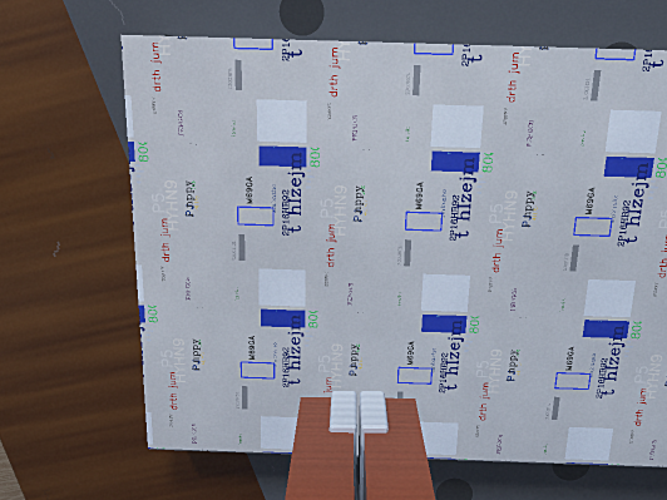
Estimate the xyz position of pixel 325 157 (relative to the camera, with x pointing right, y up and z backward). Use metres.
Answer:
(-0.002, 0.029, -0.197)

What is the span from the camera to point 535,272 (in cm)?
20.3

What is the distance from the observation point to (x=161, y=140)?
199 millimetres

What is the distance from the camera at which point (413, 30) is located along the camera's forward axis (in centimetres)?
20.9

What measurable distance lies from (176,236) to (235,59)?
0.058m

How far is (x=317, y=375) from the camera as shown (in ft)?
0.707

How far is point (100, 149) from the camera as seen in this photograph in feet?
0.742

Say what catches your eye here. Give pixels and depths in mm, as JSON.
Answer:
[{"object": "book", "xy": [455, 241], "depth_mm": 201}]

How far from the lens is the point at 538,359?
0.210 metres

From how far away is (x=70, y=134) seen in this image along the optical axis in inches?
8.87

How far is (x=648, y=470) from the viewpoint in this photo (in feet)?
0.803

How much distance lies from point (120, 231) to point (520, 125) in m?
0.143

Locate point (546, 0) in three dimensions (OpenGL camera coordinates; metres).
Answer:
(0.069, 0.080, -0.205)
